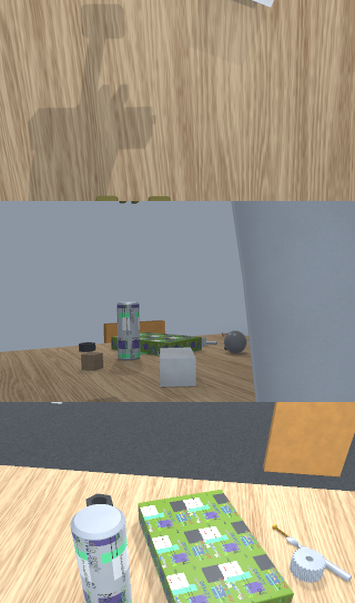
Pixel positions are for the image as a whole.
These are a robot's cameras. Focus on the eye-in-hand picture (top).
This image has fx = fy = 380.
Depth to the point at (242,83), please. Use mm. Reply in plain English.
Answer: The picture puts the point at (242,83) at a depth of 431mm.
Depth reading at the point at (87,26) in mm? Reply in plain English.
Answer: The point at (87,26) appears at a camera distance of 394mm.
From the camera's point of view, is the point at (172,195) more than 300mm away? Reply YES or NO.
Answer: YES
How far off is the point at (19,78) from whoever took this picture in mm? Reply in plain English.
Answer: The point at (19,78) is at a depth of 406mm.
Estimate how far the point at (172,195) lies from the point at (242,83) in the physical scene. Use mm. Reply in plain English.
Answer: The direct distance between the point at (242,83) and the point at (172,195) works out to 161mm.
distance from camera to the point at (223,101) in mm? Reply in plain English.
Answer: The estimated depth of the point at (223,101) from the camera is 437mm.
